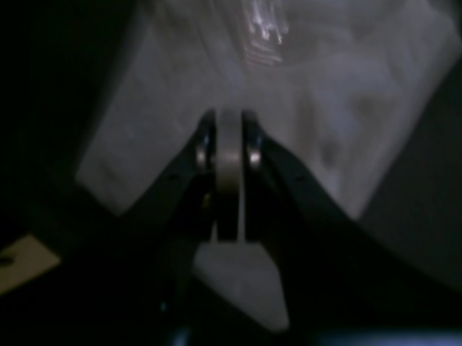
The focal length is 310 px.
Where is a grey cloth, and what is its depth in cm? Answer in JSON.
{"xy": [279, 78], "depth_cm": 21.3}
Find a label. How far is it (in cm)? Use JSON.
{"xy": [262, 25], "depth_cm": 21.9}
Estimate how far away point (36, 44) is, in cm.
28.5
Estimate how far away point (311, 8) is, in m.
0.217
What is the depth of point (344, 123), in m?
0.204
